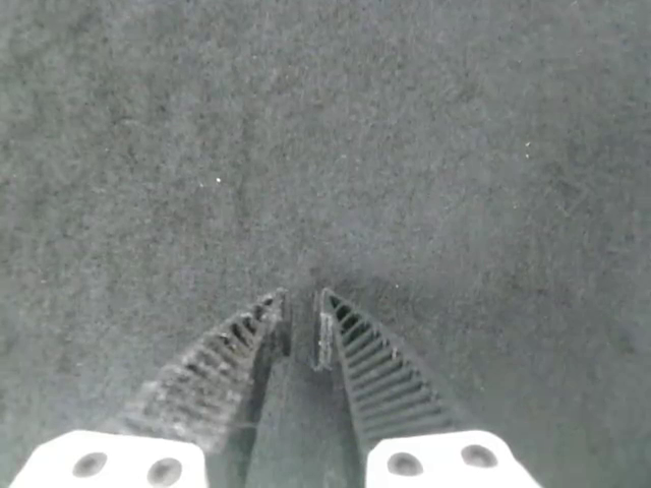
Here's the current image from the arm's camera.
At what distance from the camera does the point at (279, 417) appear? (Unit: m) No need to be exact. I'd estimate 0.13 m.
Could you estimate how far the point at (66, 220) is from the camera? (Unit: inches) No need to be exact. Approximately 5 in.
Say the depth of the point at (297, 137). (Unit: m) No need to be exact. Maybe 0.14 m.
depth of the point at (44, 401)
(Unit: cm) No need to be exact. 13 cm from the camera.
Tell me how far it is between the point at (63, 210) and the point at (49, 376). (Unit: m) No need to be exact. That's roughly 0.05 m.
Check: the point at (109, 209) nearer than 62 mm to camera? no
